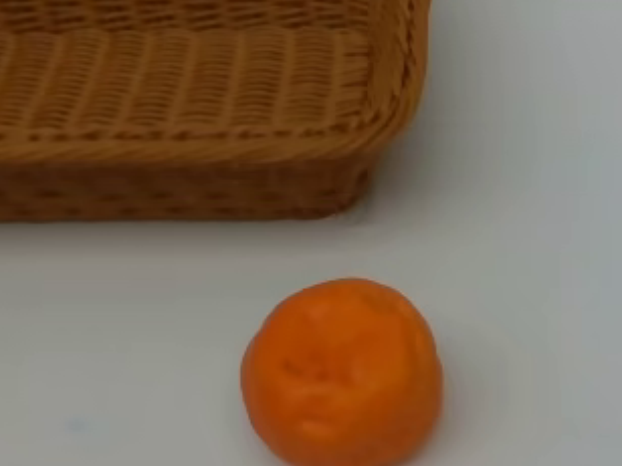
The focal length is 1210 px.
The segment joining pixel x=410, y=202 and the light orange wicker basket at x=91, y=180 has a length of 14 centimeters.
Between pixel x=546, y=339 and pixel x=410, y=202, the more distant from the lens is pixel x=410, y=202.
The distance between the lens and the light orange wicker basket at x=91, y=180 is 53 centimeters.
